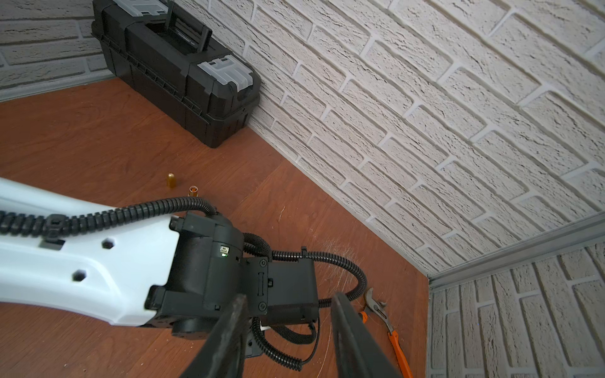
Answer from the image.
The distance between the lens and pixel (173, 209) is 0.167 m.
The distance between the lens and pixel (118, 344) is 0.330 m.
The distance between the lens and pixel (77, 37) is 0.566 m.
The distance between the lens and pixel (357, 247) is 0.632 m.
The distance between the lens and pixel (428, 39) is 0.429 m.
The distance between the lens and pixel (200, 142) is 0.612 m.
